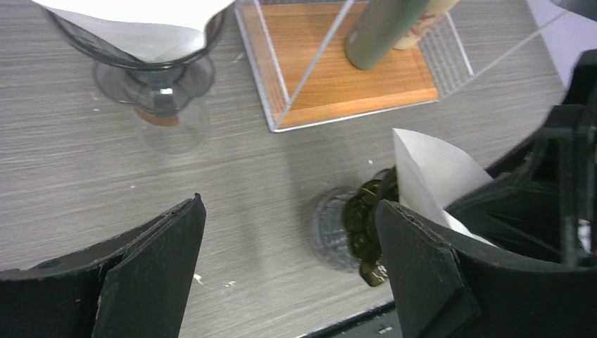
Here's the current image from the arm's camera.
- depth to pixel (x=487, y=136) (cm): 53.3
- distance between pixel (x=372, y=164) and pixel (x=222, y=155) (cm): 21.5
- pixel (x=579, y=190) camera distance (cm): 13.4
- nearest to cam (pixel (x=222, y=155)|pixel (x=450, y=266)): pixel (x=450, y=266)
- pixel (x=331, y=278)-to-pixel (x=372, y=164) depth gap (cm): 5.9
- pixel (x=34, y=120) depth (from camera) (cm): 33.3
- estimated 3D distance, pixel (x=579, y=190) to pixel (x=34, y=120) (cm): 46.7
